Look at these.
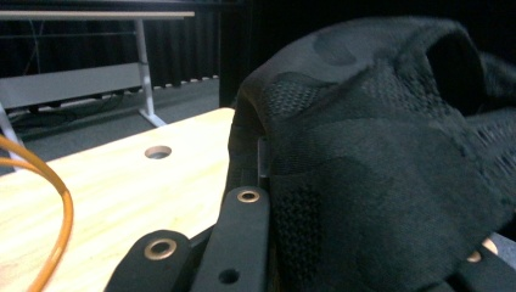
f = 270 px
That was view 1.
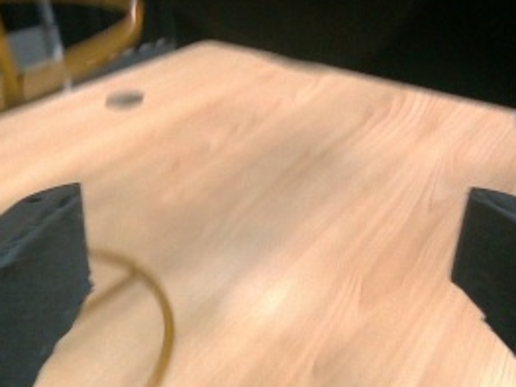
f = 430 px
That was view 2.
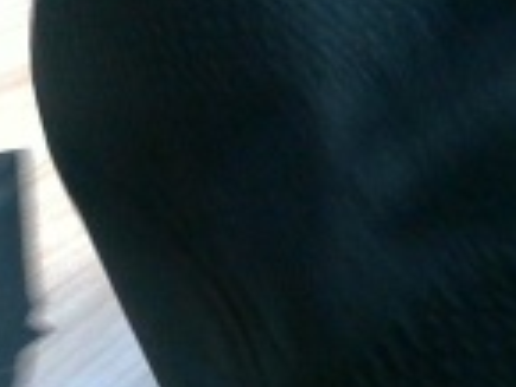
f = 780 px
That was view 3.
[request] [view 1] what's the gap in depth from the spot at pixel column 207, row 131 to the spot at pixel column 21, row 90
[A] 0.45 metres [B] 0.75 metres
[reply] [B]
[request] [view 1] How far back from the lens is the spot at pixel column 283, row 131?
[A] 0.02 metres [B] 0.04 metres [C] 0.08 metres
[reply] [C]
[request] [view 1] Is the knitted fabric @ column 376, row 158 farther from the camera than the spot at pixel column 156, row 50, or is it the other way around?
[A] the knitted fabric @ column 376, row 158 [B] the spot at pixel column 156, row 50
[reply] [B]
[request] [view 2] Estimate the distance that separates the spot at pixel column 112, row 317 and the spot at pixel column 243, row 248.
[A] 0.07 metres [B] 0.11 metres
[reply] [B]
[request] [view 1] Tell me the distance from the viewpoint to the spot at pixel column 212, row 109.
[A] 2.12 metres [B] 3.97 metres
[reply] [A]
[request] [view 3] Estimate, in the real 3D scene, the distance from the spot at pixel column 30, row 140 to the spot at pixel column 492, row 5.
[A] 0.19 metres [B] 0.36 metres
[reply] [B]
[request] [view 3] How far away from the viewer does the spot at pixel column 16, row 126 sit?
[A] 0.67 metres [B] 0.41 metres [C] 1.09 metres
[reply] [B]
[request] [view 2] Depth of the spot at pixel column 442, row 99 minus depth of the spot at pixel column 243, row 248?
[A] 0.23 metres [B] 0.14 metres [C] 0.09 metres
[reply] [A]
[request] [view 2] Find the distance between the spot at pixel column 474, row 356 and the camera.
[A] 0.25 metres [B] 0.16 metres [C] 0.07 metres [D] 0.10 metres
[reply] [A]
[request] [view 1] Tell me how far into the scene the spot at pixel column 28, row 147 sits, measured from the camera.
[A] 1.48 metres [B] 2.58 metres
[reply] [A]
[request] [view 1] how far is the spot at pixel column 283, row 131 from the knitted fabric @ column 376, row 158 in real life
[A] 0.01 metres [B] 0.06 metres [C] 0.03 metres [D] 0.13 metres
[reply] [C]
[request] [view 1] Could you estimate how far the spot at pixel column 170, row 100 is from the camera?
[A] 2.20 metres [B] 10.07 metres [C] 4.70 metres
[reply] [A]
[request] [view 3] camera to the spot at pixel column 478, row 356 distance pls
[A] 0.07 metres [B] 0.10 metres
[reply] [A]
